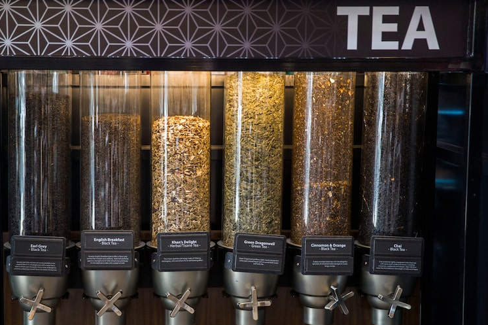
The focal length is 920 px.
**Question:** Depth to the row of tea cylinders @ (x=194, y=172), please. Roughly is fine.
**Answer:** 231 cm

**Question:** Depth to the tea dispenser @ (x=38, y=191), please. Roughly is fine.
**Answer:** 232 cm

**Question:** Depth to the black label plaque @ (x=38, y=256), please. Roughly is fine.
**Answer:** 223 cm

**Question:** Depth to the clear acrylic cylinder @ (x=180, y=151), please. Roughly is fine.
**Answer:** 230 cm

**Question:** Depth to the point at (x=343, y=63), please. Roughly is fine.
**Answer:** 214 cm

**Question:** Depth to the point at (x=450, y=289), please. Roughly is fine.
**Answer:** 231 cm

